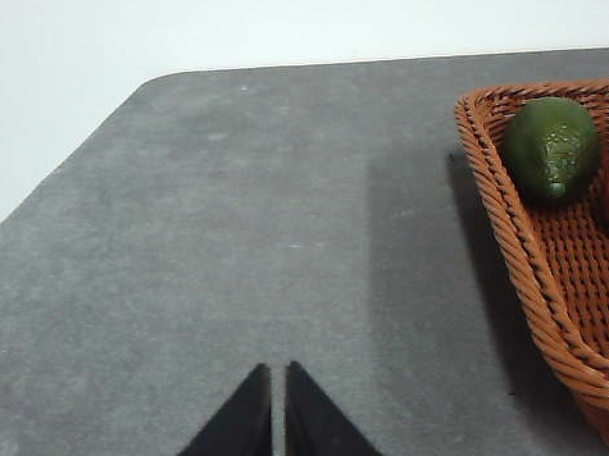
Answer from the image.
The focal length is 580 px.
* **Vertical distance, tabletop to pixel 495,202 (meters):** 0.059
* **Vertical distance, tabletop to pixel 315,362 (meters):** 0.000
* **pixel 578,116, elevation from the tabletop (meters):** 0.065
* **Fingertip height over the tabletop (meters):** 0.115
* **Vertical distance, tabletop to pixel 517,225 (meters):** 0.058
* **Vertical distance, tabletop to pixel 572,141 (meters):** 0.057
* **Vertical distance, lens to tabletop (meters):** 0.206
